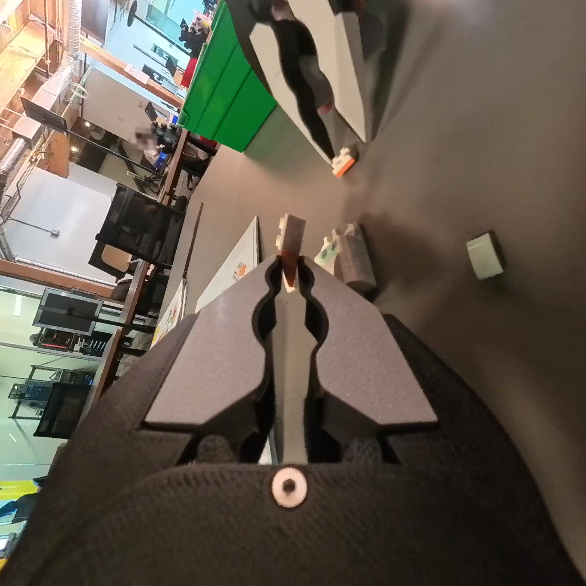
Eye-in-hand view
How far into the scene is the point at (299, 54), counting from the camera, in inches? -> About 8.0 in.
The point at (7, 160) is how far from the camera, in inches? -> About 178.9 in.
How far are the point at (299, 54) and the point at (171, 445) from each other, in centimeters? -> About 24.7 cm.
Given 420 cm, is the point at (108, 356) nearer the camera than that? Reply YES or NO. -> YES.
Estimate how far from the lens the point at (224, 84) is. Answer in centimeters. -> About 36.7 cm.
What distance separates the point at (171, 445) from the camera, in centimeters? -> About 6.0 cm.
